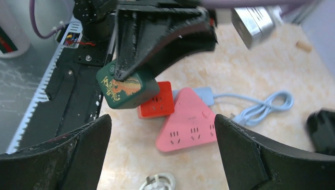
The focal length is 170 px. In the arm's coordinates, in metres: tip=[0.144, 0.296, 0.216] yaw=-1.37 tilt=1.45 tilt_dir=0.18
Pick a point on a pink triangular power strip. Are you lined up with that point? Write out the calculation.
Pink triangular power strip: pixel (188, 126)
Going straight down, the gripper lands at: (140, 166)
Gap right in the picture ≈ 0.083 m
Gap up in the picture ≈ 0.069 m
Picture right, in the arm's axes = (cos(yaw), sin(yaw)) = (cos(-1.37), sin(-1.37)) = (0.199, -0.980)
Picture up, in the arm's axes = (-sin(yaw), cos(yaw)) = (0.980, 0.199)
Move = gap right · picture right + gap up · picture up = 0.083 · (0.199, -0.980) + 0.069 · (0.980, 0.199) = (0.084, -0.068) m
New position = tip + move = (0.144, 0.296) + (0.084, -0.068) = (0.228, 0.228) m
Distance to move = √(0.084² + (-0.068)²) = 0.108 m
Lined up (within 0.02 m)? 0.108 ≥ 0.02, so no
